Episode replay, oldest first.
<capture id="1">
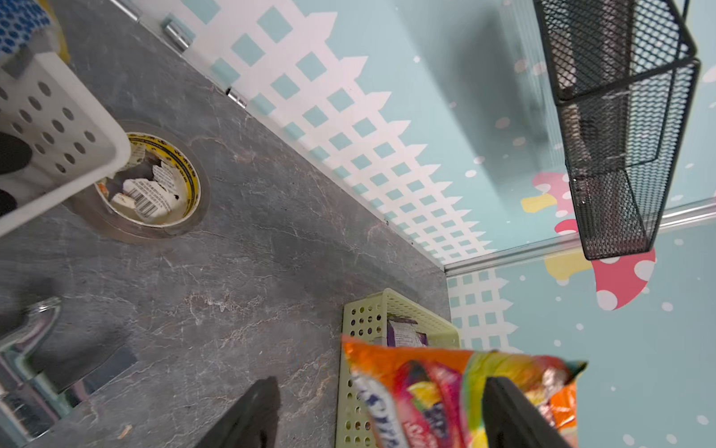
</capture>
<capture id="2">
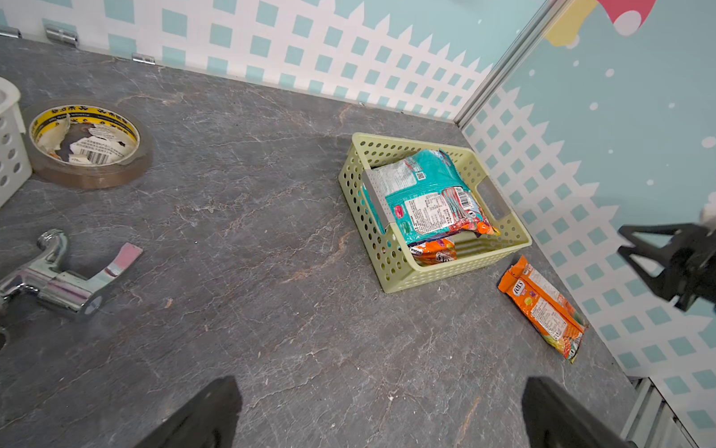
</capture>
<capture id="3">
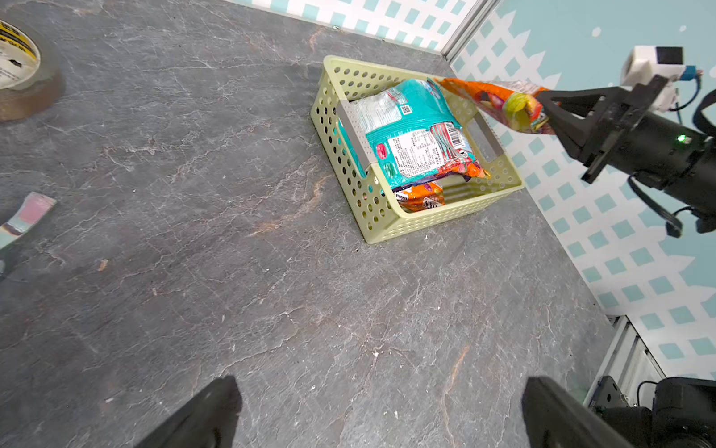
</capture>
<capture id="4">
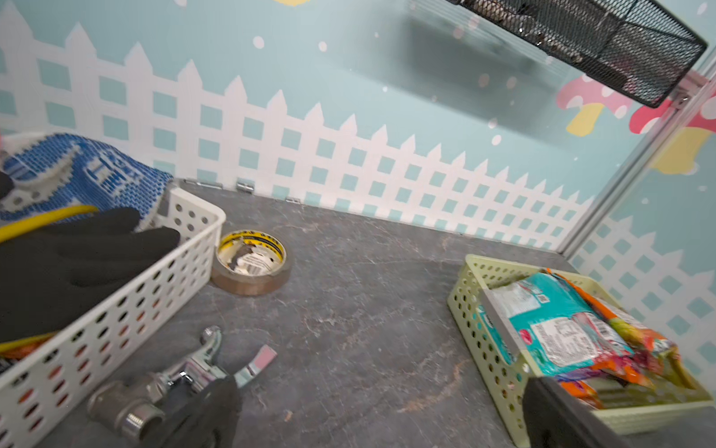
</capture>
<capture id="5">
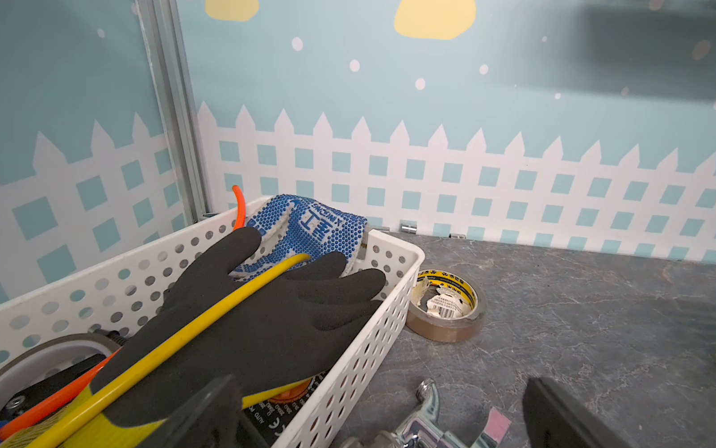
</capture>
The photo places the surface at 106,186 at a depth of 14.7 inches.
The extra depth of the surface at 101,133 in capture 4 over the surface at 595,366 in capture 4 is 5.1 inches.
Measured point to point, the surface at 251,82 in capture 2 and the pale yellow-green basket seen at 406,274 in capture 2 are 17.4 inches apart.
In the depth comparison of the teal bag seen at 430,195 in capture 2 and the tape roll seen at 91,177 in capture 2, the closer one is the tape roll.
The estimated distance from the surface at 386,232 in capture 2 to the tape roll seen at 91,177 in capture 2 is 12.1 inches.
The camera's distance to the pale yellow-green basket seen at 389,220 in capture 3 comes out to 12.5 inches.
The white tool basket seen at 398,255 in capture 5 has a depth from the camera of 11.4 inches.
